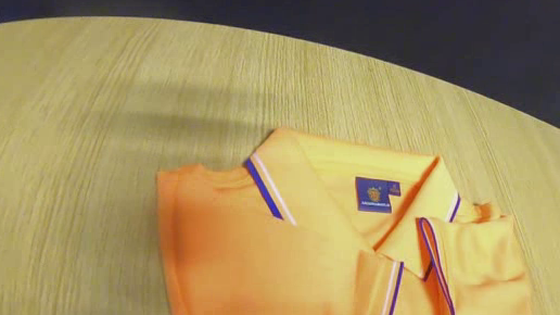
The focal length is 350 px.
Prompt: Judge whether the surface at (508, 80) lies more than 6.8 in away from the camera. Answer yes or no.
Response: Yes

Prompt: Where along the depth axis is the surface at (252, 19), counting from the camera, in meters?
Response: 0.331 m

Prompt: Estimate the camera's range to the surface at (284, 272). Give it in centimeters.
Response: 19.4 cm

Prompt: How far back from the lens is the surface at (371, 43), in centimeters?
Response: 35.3 cm

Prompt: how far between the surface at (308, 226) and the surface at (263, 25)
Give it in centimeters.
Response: 24.2 cm

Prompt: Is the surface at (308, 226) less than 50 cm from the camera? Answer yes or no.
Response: Yes

